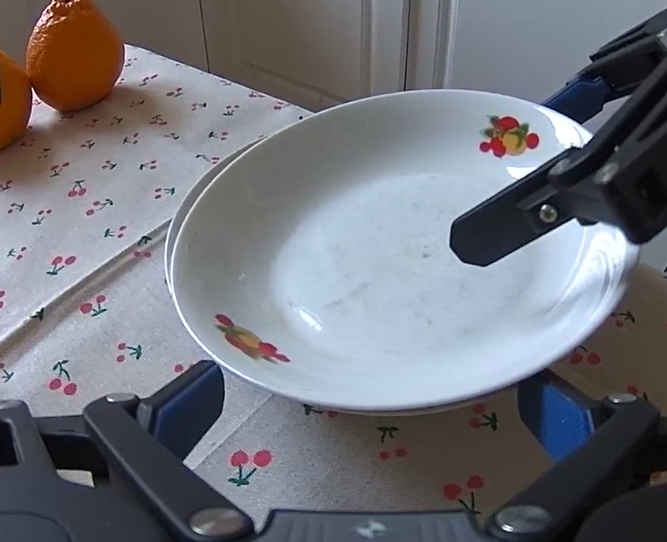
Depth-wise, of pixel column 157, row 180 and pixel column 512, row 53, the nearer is pixel column 157, row 180.
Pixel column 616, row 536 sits 5 cm from the camera.
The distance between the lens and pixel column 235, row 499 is 16 cm.
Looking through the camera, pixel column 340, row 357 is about 16 cm away.
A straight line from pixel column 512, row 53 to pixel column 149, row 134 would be 65 cm long.
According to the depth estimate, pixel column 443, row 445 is 18 cm from the camera.
